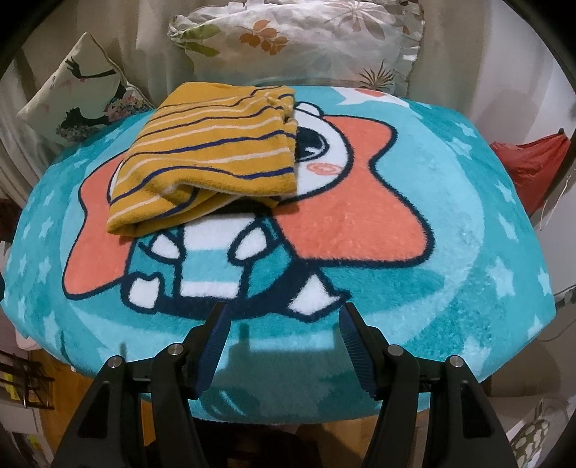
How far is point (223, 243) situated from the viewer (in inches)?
7.56

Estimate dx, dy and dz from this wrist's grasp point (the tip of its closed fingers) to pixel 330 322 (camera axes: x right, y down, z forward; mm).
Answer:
(32, 20, 28)

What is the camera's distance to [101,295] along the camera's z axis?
169mm

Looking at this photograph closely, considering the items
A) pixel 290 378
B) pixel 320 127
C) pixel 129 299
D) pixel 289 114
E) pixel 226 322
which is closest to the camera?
pixel 226 322

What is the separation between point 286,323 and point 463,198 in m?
0.25

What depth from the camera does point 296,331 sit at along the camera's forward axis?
0.15 metres

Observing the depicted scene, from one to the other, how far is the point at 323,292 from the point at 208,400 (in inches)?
4.93

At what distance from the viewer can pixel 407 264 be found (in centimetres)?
17.5

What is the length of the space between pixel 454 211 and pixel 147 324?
1.090ft

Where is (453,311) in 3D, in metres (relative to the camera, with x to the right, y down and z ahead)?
(0.148, 0.057, 0.149)

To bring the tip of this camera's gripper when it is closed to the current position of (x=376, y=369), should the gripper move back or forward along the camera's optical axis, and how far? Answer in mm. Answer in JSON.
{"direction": "back", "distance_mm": 61}

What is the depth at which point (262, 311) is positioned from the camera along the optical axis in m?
0.16

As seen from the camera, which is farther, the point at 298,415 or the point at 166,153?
the point at 166,153

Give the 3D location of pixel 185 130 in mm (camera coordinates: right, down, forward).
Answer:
(-107, -124, 195)

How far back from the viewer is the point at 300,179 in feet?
0.74

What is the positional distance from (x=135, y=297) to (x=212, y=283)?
0.08 meters

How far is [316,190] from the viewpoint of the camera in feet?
0.71

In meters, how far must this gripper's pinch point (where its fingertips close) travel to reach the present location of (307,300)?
0.04

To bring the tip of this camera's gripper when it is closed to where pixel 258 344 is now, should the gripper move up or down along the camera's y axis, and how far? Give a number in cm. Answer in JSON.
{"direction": "down", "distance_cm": 3.5}

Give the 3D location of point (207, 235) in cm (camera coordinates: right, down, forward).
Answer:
(-7.3, -1.1, 19.7)

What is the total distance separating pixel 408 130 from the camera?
270 mm

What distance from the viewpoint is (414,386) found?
0.05 meters

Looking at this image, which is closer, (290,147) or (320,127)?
(290,147)

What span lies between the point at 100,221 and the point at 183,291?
0.18m

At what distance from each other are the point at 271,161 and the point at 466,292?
0.22 meters

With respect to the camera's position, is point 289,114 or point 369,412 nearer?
point 369,412

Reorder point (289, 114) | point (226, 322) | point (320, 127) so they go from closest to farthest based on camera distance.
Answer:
1. point (226, 322)
2. point (289, 114)
3. point (320, 127)
